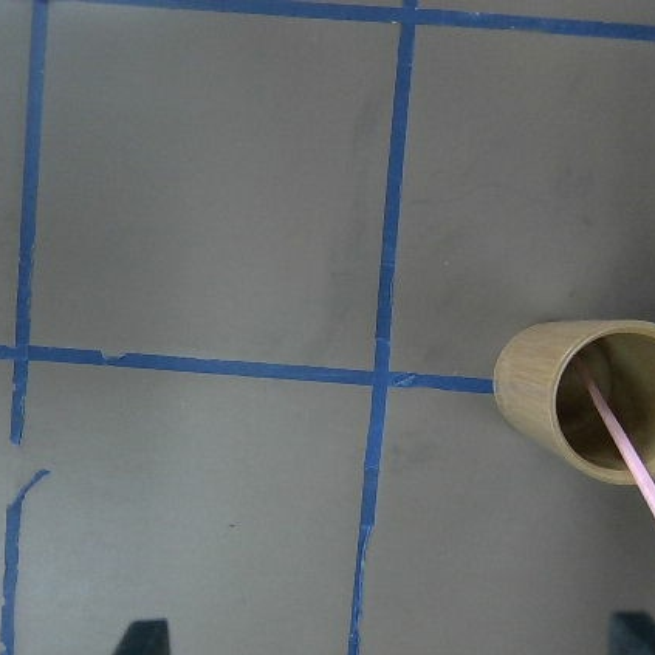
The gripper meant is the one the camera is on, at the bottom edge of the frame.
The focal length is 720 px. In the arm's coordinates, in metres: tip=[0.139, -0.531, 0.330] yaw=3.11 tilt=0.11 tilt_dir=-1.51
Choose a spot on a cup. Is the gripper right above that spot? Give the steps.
Cup: pixel (649, 375)
Spot straight below the gripper: (356, 453)
Gap right in the picture ≈ 0.167 m
Gap up in the picture ≈ 0.050 m
Picture right, in the arm's axes = (cos(yaw), sin(yaw)) = (cos(3.11), sin(3.11)) = (-1.000, 0.032)
Picture up, in the arm's axes = (-sin(yaw), cos(yaw)) = (-0.032, -1.000)
Move = gap right × picture right + gap up × picture up = 0.167 × (-1.000, 0.032) + 0.050 × (-0.032, -1.000) = (-0.169, -0.045) m
Goal = tip + move = (0.139, -0.531) + (-0.169, -0.045) = (-0.030, -0.576) m
Length of the move = √((-0.169)² + (-0.045)²) = 0.175 m
Lined up (within 0.02 m)? 0.175 ≥ 0.02, so no
